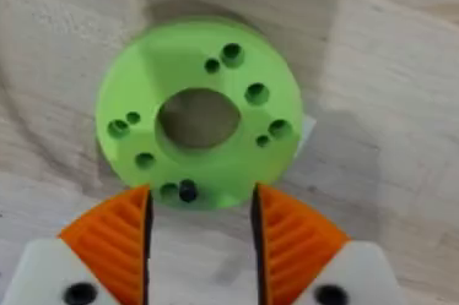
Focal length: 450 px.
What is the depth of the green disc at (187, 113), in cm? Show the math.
True size: about 8.6 cm
Endpoints: (96, 113), (301, 113)
Apparent size = 301 - 96 = 205 px
Depth = focal length * true size / apparent size = 450 * 8.6 / 205 = 18.9 cm
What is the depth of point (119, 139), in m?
0.196
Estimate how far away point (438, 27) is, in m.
0.190
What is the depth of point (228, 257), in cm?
25.7
